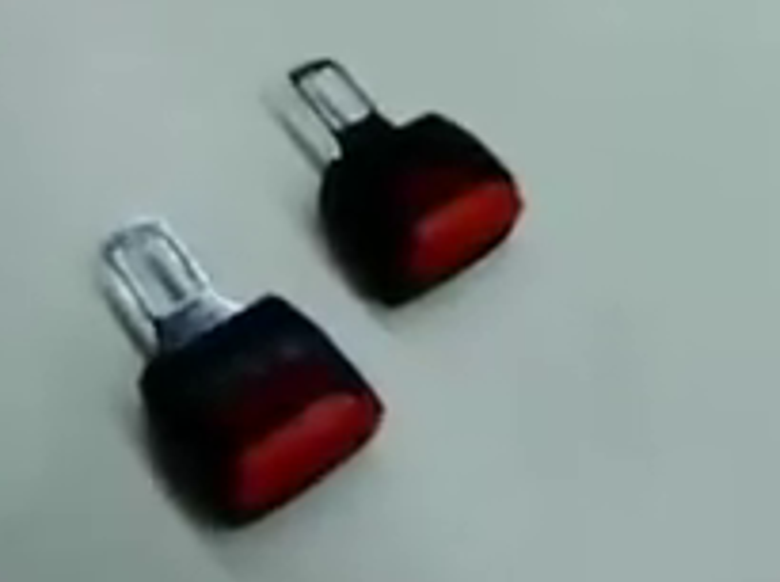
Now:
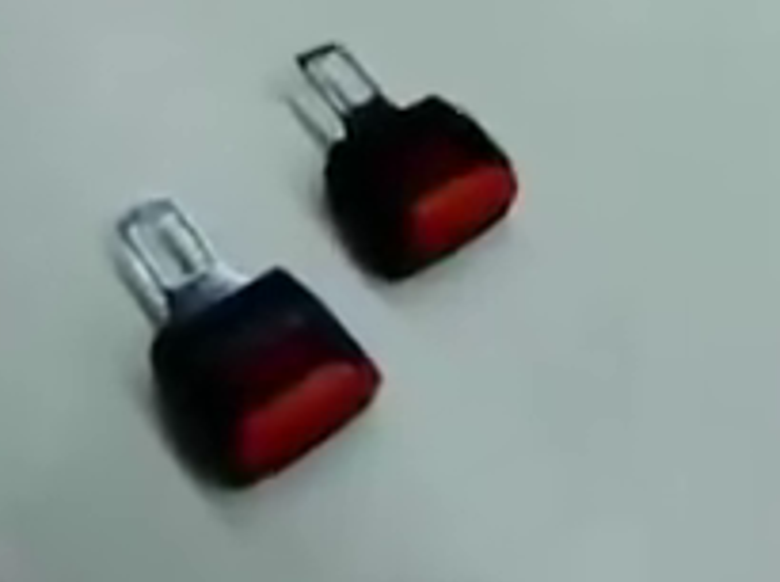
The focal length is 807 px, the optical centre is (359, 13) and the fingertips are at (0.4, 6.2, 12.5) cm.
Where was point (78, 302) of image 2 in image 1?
[62, 329]
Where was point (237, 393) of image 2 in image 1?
[232, 427]
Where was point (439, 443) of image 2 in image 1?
[443, 470]
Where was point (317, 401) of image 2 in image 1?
[317, 435]
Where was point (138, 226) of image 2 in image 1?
[124, 250]
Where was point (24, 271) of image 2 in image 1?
[7, 296]
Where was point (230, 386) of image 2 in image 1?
[225, 420]
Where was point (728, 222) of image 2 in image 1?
[734, 235]
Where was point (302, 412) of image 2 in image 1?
[301, 447]
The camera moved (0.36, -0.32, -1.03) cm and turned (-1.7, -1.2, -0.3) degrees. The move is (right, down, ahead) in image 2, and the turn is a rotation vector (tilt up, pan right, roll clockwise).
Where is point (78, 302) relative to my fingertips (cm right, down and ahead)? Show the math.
Same point in image 1: (62, 329)
Lens distortion: too large to triangulate
Depth ≈ 22.1 cm
Right of the camera ≈ -8.5 cm
Down from the camera ≈ 8.7 cm
From the fingertips = (right, down, depth) - fingertips = (-8.5, 8.7, 22.1) - (0.4, 6.2, 12.5) = (-8.9, 2.5, 9.6) cm
Would the fingertips close on that exact spot? no
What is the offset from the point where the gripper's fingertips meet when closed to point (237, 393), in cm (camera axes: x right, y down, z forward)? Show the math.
Same point in image 1: (232, 427)
Lens distortion: too large to triangulate
Depth ≈ 18.2 cm
Right of the camera ≈ -3.0 cm
Down from the camera ≈ 9.4 cm
From the fingertips = (right, down, depth) - fingertips = (-3.0, 9.4, 18.2) - (0.4, 6.2, 12.5) = (-3.4, 3.2, 5.7) cm
Would the fingertips close on that exact spot? no
